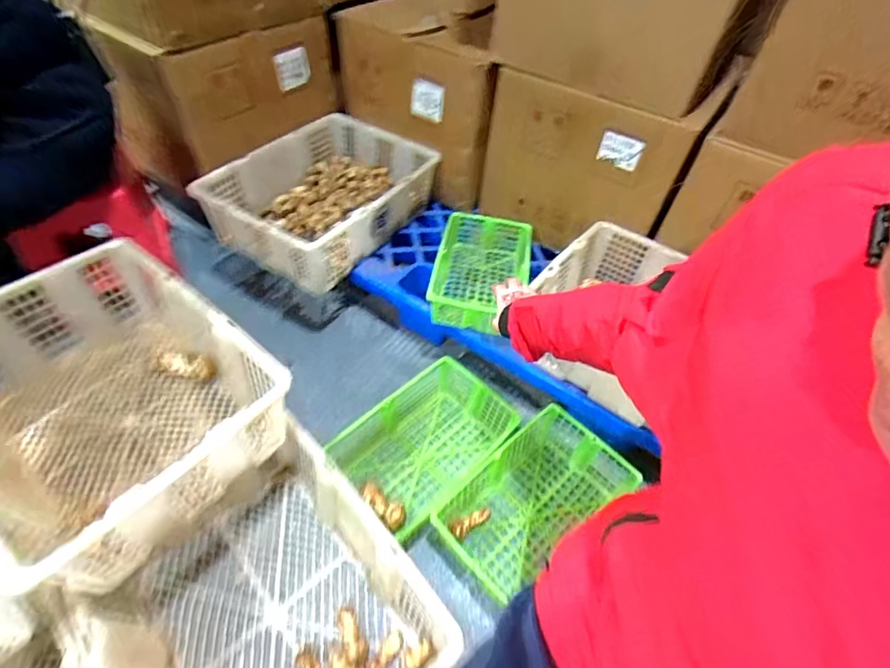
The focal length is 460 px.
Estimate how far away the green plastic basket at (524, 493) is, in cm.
83.6
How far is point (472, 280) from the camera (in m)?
0.97
